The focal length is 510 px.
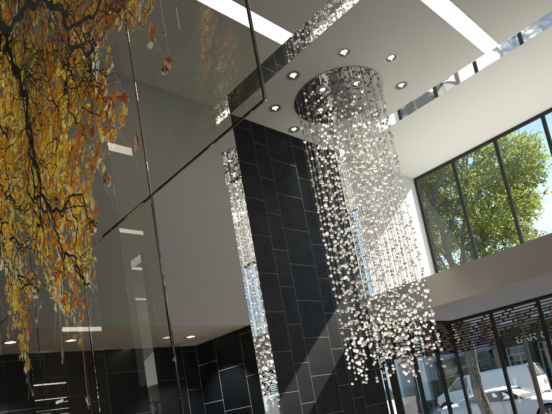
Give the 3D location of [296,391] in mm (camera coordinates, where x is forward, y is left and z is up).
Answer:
(6519, -281, -2459)

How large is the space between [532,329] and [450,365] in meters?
1.64

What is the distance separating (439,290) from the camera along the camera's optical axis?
7.77 metres

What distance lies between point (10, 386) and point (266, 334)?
15.5 feet

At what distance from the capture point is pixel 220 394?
22.0ft

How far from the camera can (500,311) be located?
30.5 ft

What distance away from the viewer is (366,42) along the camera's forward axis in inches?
276

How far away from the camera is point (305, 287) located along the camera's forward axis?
7479 millimetres

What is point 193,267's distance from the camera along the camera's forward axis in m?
6.23

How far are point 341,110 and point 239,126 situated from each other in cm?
149

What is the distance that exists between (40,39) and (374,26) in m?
5.37

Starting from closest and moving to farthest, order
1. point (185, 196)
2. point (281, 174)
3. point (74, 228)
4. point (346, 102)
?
point (74, 228)
point (185, 196)
point (346, 102)
point (281, 174)

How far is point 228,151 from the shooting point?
24.7 ft

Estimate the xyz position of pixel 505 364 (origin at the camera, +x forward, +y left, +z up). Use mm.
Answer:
(9005, -4277, -2874)

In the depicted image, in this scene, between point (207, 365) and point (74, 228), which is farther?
point (207, 365)

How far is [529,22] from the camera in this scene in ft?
23.7

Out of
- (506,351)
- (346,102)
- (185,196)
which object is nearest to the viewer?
(185,196)

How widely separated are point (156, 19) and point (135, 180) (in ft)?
1.30

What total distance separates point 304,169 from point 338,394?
3671 mm

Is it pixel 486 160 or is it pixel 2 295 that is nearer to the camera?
pixel 2 295

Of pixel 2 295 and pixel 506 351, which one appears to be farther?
pixel 506 351

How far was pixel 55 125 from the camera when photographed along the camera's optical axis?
1.88m

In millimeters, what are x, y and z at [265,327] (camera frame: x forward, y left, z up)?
(6613, 148, -1582)
